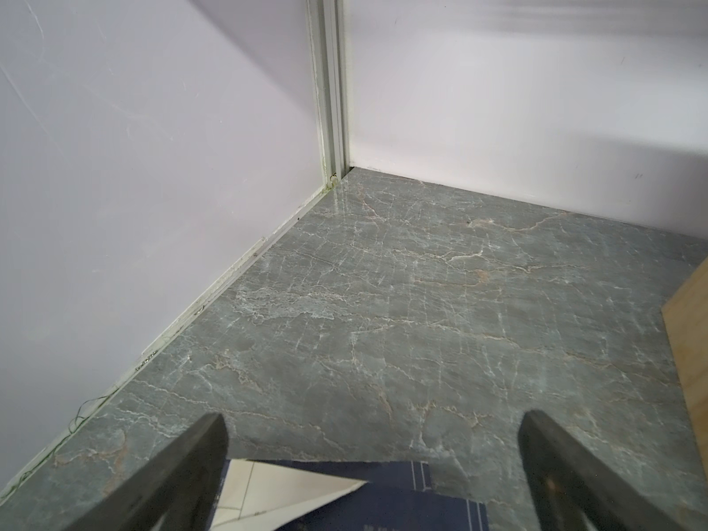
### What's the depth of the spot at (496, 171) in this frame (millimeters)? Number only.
402

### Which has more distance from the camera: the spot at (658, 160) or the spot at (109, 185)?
spot at (658, 160)

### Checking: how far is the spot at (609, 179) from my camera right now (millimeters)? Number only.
351

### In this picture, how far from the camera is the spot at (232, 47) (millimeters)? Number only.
291

